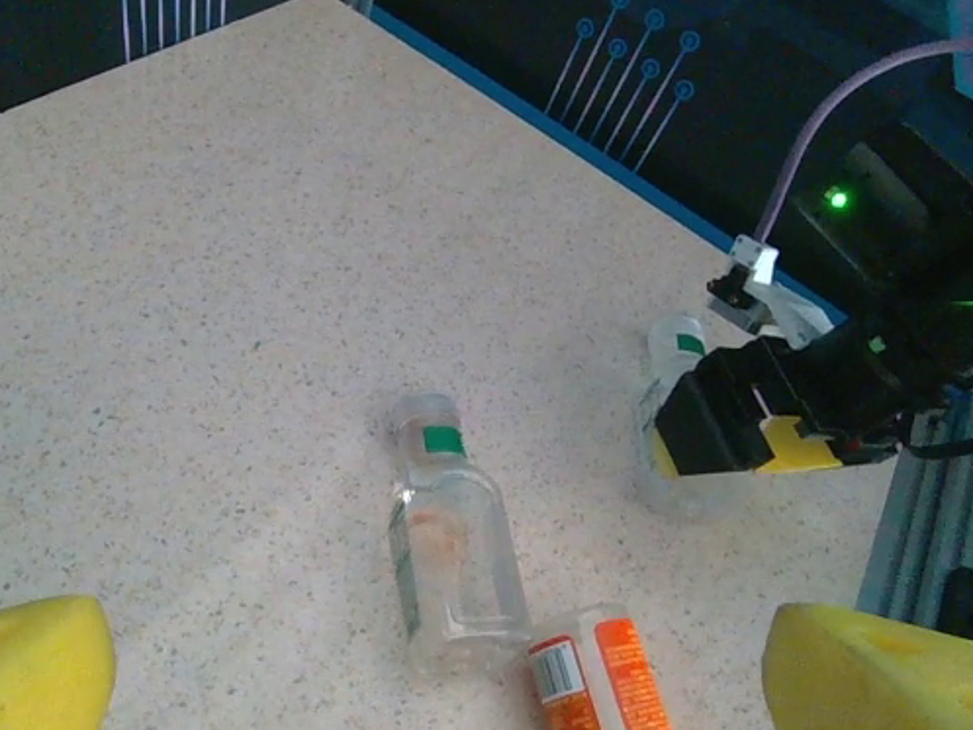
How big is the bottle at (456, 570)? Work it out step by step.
Actual size ~ 15.8 cm
Edge pixels: (428, 395), (473, 669)
Size in pixels = sqrt((473 - 428)**2 + (669 - 395)**2) = 278 px
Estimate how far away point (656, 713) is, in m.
0.37
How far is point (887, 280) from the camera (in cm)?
36.9
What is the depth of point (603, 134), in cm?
76.1
